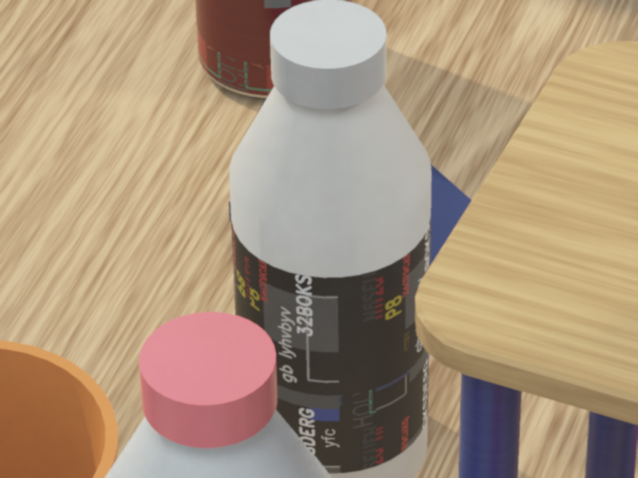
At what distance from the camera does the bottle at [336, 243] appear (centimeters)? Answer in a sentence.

The camera's distance to the bottle at [336, 243] comes out to 73 centimetres.

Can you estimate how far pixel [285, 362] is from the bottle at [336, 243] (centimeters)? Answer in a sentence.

Between the bottle at [336, 243] and pixel [285, 362], the distance is 5 centimetres.

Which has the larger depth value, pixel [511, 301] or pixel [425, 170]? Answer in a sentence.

As for pixel [511, 301] and pixel [425, 170], the farther away is pixel [425, 170].

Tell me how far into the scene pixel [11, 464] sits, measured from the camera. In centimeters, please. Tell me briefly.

The scene depth at pixel [11, 464] is 72 centimetres.

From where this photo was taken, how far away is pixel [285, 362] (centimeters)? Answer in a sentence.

Seen from the camera, pixel [285, 362] lies at a depth of 76 centimetres.

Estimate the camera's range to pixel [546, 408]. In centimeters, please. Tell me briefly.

The range from the camera to pixel [546, 408] is 82 centimetres.

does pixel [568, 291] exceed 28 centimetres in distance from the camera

yep

